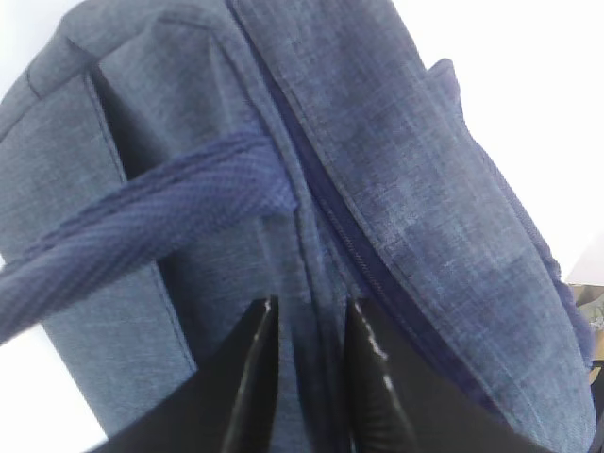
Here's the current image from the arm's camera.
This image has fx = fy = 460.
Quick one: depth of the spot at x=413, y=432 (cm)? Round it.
6 cm
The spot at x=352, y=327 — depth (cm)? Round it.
10 cm
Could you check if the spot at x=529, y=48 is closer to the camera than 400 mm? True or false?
false
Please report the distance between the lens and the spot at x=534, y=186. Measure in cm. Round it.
47 cm
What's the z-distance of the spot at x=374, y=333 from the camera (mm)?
96 mm
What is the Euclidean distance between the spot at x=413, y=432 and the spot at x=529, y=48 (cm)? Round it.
51 cm
